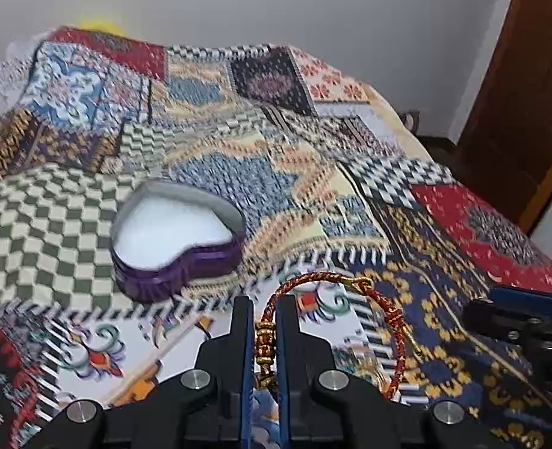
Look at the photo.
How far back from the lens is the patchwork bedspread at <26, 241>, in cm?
23.6 cm.
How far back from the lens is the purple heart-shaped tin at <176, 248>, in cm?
25.7 cm.
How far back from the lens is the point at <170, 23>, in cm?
120.9 cm.
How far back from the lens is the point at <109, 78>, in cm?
50.5 cm.
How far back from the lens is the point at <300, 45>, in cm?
146.3 cm.
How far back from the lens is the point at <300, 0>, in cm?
132.0 cm.
